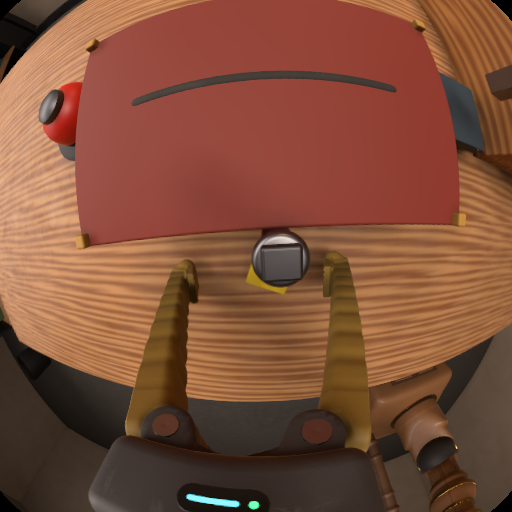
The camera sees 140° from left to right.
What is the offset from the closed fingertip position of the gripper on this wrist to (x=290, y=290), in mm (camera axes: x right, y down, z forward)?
(40, 26, 33)

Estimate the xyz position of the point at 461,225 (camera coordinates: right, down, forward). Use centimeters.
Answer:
(14.5, -2.1, 9.6)

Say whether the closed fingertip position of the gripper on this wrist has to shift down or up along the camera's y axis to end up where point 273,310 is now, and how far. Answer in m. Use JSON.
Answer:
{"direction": "down", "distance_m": 0.055}

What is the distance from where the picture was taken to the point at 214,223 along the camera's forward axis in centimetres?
11.1

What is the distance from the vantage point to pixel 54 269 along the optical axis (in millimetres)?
277

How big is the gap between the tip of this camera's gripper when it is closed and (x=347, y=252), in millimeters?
116

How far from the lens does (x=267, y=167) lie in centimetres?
10.2

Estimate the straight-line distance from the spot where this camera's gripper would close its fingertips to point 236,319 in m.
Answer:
0.090

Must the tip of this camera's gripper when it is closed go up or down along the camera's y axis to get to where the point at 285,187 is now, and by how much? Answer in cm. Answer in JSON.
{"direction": "up", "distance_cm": 5.4}

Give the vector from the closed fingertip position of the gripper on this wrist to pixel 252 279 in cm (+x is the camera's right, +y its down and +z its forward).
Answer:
(-0.8, 0.9, 1.1)

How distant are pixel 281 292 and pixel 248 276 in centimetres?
4.4

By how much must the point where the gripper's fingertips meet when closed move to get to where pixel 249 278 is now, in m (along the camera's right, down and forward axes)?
(-0.012, 0.008, 0.011)

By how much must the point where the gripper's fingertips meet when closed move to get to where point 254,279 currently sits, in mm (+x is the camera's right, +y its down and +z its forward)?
(-6, 9, 11)

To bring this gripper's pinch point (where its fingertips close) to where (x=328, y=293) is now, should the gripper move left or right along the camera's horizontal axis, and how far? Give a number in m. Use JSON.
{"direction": "right", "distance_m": 0.066}

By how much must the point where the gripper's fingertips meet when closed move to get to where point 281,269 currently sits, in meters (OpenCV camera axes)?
(0.008, -0.012, -0.136)

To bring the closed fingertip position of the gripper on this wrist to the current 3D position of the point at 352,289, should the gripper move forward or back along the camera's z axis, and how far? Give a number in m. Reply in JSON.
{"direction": "back", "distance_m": 0.095}

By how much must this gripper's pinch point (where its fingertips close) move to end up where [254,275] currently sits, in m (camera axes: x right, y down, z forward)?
(-0.006, 0.004, 0.010)

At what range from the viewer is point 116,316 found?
0.293 metres
